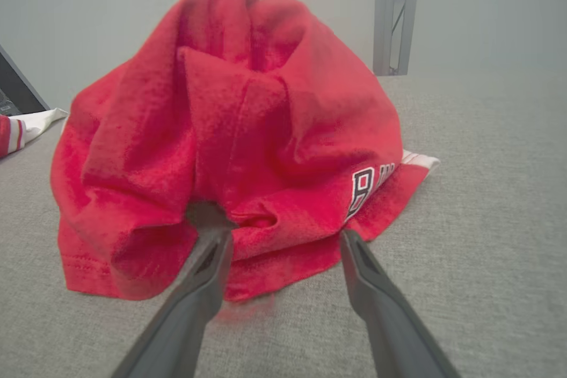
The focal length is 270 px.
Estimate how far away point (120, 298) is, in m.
0.133
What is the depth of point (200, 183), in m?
0.119
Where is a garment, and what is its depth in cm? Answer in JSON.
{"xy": [239, 123], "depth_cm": 9.9}
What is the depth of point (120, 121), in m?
0.106
